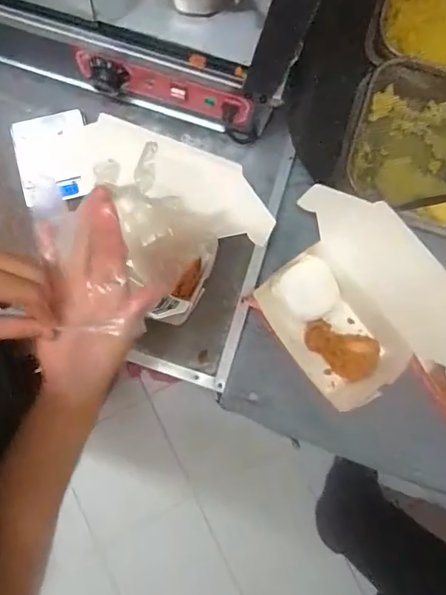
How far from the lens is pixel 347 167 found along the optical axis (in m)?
0.661

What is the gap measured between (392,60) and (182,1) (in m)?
0.292

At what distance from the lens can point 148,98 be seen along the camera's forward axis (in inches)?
25.31

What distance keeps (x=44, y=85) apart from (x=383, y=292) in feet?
1.764

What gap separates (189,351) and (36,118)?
39.0cm

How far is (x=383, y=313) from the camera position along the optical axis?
62.1 centimetres

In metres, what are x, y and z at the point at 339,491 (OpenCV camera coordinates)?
(0.319, 0.539, 1.462)

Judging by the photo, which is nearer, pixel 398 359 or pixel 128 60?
pixel 128 60

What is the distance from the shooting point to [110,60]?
573 mm

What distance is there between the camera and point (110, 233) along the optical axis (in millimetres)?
384

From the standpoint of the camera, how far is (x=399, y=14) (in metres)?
0.673

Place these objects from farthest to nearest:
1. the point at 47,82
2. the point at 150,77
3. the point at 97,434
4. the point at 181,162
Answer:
the point at 97,434, the point at 47,82, the point at 150,77, the point at 181,162

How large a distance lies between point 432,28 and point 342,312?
0.410 meters

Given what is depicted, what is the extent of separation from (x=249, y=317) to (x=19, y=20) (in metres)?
0.471

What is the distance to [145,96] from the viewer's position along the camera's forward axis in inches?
25.15

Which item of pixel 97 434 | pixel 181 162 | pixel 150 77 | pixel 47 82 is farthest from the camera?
pixel 97 434

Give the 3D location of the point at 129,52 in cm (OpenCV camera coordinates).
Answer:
(-11.3, -29.6, 55.2)

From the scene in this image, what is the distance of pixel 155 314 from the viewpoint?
592 millimetres

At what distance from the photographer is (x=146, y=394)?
1375 millimetres

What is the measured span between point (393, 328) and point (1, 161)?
570 mm

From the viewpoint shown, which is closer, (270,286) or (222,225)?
(222,225)

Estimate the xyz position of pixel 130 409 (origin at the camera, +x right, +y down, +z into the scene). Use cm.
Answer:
(-26.3, 31.0, 135.8)
